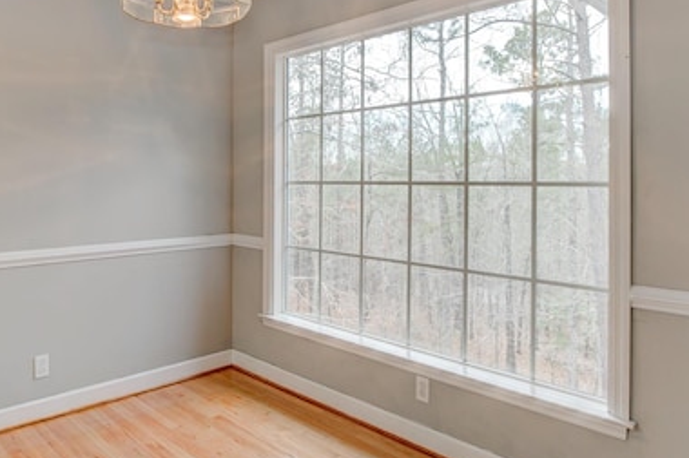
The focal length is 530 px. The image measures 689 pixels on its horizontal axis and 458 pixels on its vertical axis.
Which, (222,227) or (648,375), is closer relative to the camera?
(648,375)

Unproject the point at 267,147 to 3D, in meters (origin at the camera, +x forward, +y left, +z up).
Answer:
(3.42, 0.52, 0.54)

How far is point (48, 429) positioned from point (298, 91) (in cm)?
243

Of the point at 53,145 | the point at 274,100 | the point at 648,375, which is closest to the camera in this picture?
the point at 648,375

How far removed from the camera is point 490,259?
2.54 meters

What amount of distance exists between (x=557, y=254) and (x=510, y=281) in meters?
0.24

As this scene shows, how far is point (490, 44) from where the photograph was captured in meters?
2.50

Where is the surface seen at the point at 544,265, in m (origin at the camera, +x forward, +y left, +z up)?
(2.39, -0.82, -0.14)

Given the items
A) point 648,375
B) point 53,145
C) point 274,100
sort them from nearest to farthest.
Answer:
point 648,375 → point 53,145 → point 274,100

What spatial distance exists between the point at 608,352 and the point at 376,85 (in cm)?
166

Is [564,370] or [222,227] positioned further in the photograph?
[222,227]

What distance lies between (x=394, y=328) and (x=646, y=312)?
1.17 m

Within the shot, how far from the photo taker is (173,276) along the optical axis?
3.39m

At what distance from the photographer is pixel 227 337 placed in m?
3.77

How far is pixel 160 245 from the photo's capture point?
329 centimetres

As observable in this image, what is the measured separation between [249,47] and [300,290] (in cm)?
168

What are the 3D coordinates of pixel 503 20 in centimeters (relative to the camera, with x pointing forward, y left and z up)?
(246, -69, 94)

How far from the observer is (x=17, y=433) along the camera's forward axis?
2631 millimetres

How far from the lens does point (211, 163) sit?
3.55m

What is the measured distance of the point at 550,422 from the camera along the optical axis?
236cm

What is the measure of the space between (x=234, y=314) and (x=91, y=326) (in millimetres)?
1042

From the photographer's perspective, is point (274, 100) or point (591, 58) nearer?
point (591, 58)

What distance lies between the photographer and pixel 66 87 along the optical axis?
2.76 meters
